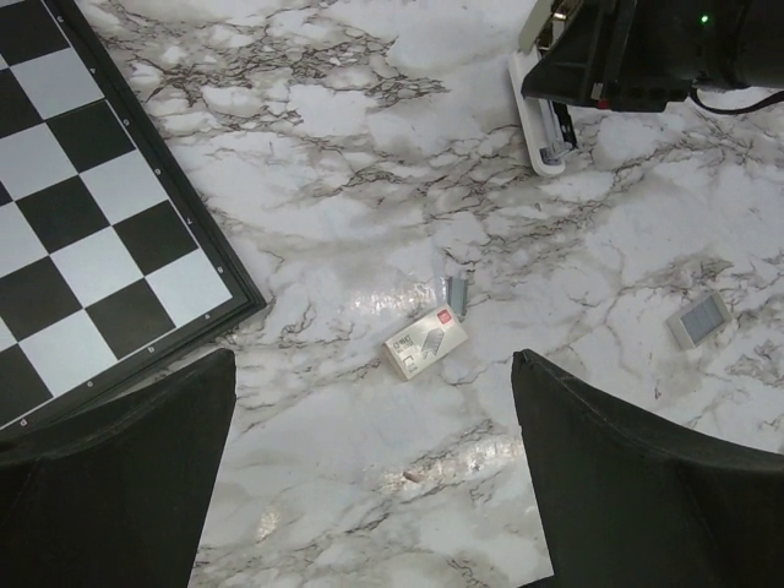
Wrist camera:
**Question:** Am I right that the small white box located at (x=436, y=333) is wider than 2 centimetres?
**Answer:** Yes

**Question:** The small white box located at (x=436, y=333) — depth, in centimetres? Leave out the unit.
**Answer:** 33.1

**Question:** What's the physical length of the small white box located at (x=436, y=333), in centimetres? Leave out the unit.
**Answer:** 5.4

